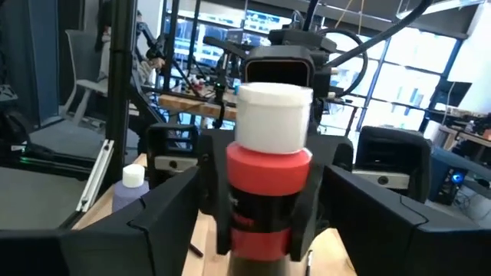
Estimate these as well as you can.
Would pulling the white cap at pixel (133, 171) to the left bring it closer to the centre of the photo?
no
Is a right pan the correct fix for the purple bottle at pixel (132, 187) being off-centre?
no
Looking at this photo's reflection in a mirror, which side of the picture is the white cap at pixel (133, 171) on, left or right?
right
